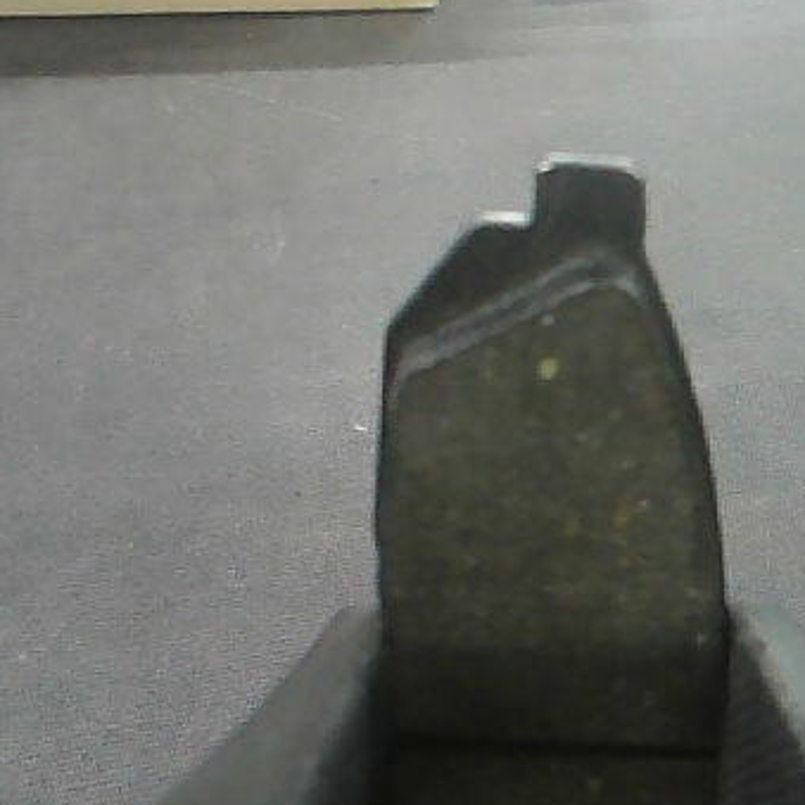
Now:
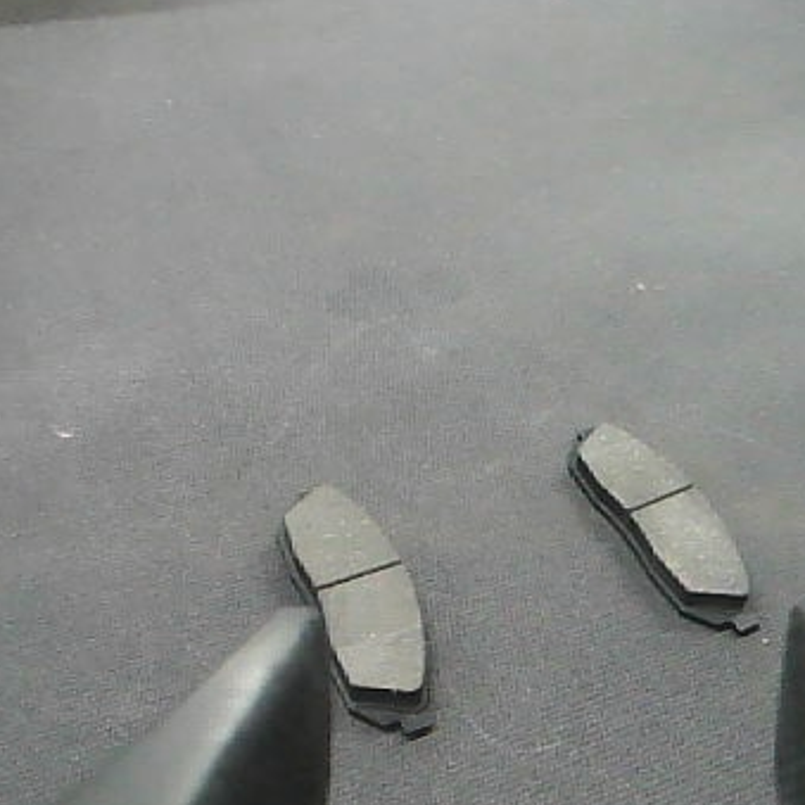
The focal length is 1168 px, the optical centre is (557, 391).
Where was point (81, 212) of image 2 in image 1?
[382, 233]
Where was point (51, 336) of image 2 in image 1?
[351, 340]
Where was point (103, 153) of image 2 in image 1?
[403, 182]
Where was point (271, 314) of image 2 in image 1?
hidden
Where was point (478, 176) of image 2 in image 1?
[753, 224]
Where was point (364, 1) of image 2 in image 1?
[647, 58]
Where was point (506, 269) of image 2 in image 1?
[780, 314]
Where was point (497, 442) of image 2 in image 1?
[767, 478]
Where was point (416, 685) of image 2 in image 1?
hidden
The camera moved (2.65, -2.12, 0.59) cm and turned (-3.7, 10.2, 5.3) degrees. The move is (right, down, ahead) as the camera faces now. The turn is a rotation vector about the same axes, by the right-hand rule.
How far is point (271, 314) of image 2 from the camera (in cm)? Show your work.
Match in image 1: hidden, so can't triangulate
Depth ≈ 55.0 cm
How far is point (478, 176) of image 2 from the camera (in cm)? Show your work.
Match in image 1: (753, 224)
Lens distortion: small
Corrected for the turn = (753, 224) rotated by (3.7, -10.2, -5.3) degrees = (525, 141)
Disparity in x = 525 − 478 = 47 px
Pixels from centre = 525 − 557 = -32 px
Depth = (focal length × move right − pixels from centre × move ahead) ÷ disparity = (1168 × 2.65 − (-32) × 0.59) ÷ 47 = (3095.2 − (-18.88)) ÷ 47 = 3114.08 ÷ 47 = 66.3 cm
